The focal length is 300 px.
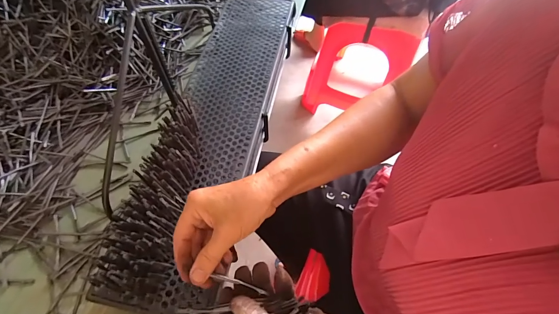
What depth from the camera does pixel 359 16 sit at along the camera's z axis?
38.36 inches

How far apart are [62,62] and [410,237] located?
2.174 ft

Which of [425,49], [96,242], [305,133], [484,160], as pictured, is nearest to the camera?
[484,160]

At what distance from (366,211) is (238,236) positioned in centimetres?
22.8

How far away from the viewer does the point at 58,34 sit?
0.563 meters

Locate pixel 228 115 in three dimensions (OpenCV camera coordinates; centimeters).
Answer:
(-8.1, -6.5, 46.9)

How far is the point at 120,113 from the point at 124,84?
63 millimetres

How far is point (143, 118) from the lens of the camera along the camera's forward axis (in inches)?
22.19

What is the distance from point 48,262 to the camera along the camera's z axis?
416 mm

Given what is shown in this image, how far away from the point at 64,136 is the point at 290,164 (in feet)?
1.506

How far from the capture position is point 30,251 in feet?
1.381

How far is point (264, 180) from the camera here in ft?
0.990

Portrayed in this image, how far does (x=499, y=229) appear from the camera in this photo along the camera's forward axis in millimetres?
220

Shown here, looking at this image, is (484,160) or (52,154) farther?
(52,154)

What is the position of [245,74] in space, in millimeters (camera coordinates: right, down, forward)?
(-59, -142, 515)

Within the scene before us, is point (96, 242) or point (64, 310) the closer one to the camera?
point (64, 310)

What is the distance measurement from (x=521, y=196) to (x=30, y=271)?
0.570 meters

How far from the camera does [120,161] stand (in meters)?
0.505

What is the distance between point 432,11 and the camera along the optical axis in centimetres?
96.7

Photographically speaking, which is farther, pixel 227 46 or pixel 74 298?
pixel 227 46

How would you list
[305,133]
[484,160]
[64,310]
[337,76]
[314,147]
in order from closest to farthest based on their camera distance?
[484,160] < [314,147] < [64,310] < [305,133] < [337,76]

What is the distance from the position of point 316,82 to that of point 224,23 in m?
0.729

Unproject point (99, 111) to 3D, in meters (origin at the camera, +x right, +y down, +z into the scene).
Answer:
(-0.349, -0.089, 0.556)
